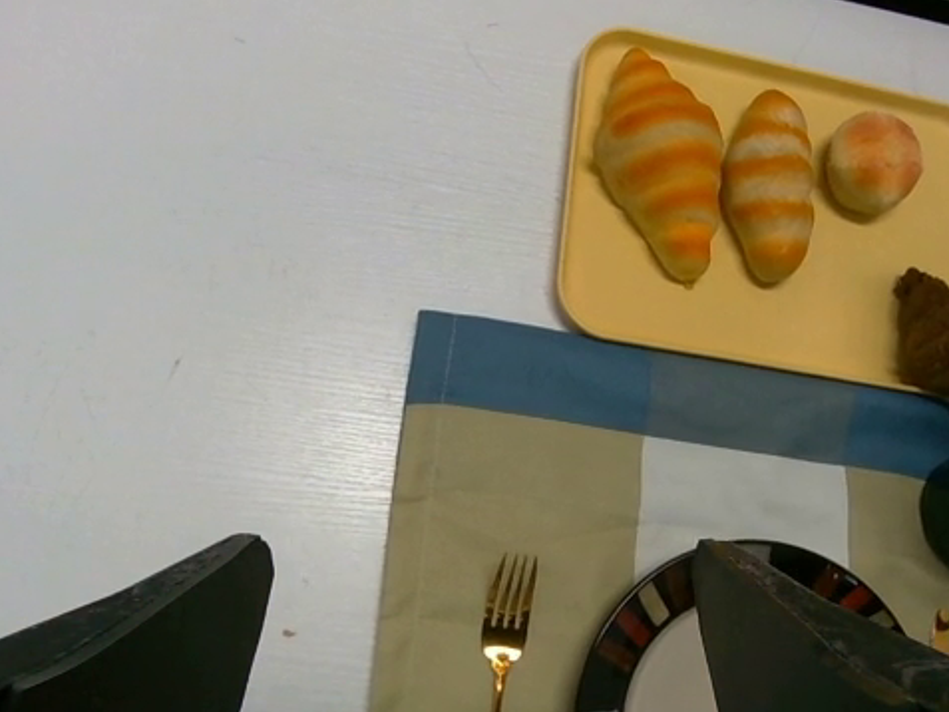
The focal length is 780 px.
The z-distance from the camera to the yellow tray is 527 mm.
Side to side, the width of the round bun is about 66 mm.
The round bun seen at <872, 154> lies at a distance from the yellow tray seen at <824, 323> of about 114 mm.
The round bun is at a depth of 514 mm.
